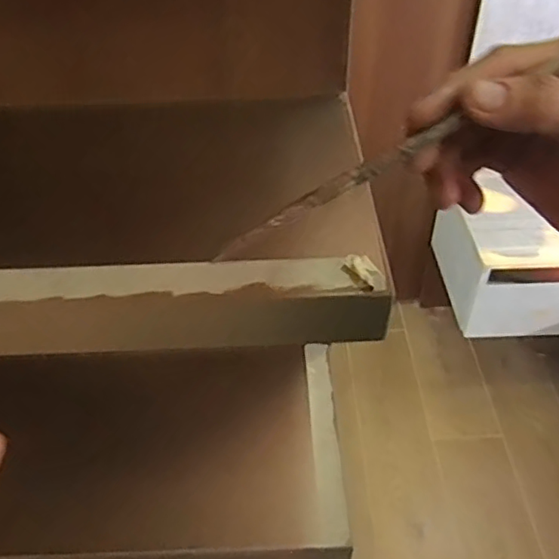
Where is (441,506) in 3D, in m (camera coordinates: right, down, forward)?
(0.416, 0.579, 1.579)

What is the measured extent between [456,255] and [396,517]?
685 mm

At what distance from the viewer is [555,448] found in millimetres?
1611

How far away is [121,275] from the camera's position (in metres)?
0.30

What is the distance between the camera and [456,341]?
191.2 cm

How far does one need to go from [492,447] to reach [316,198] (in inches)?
63.06

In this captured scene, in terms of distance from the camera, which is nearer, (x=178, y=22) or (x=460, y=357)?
(x=178, y=22)

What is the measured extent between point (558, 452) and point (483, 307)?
457 mm

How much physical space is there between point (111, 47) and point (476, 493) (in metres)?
1.53

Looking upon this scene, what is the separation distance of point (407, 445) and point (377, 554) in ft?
0.99

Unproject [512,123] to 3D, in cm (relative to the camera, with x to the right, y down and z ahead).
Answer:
(9.0, -6.1, 22.7)

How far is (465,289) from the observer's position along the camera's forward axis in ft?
4.94

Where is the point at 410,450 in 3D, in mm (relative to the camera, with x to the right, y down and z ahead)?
(359, 464, 1669)

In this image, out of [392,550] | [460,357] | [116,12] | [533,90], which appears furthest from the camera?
[460,357]

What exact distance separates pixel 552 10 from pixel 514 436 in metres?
1.09

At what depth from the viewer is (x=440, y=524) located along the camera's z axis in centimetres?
155.2

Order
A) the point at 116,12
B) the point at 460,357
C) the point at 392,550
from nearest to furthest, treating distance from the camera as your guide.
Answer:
the point at 116,12, the point at 392,550, the point at 460,357

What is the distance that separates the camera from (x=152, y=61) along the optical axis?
0.40m

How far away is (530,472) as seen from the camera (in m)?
1.59

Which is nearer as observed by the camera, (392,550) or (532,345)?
(392,550)

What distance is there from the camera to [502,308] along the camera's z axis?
1.47 meters

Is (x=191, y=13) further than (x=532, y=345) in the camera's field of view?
No

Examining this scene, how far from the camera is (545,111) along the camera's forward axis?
0.724ft
